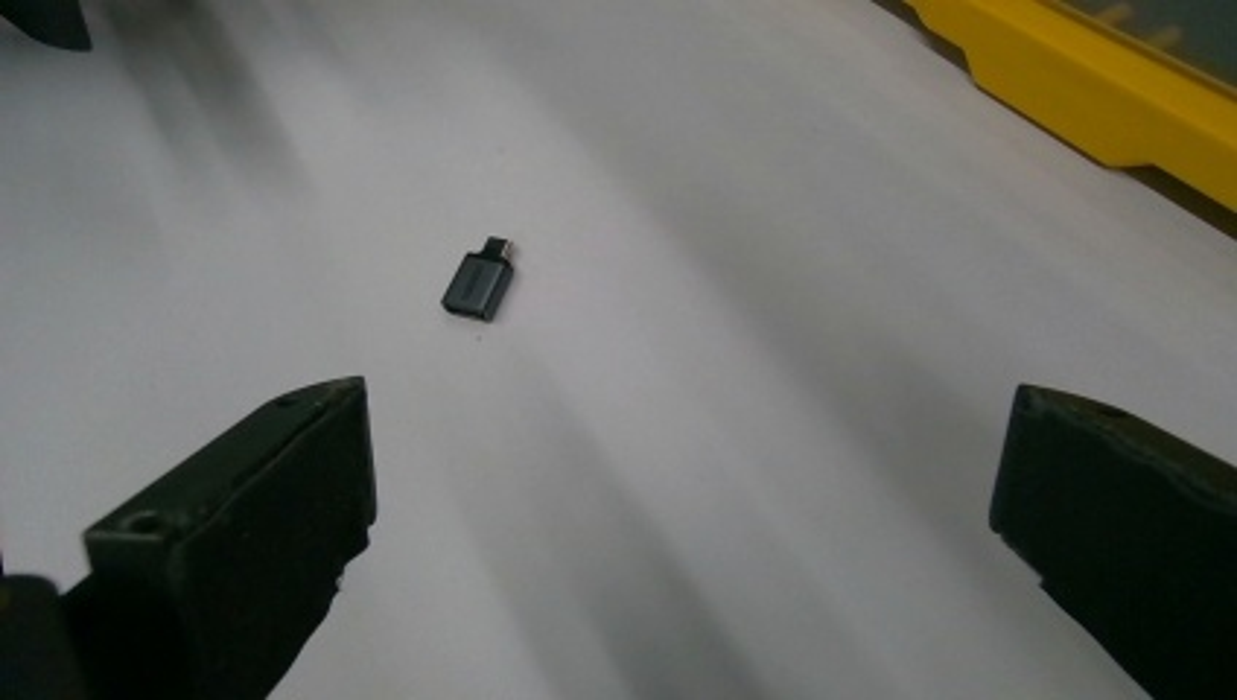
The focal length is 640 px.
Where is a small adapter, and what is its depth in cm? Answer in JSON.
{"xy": [482, 275], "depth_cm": 18.3}
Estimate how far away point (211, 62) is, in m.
0.258
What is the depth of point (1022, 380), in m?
0.162
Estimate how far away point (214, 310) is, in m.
0.196
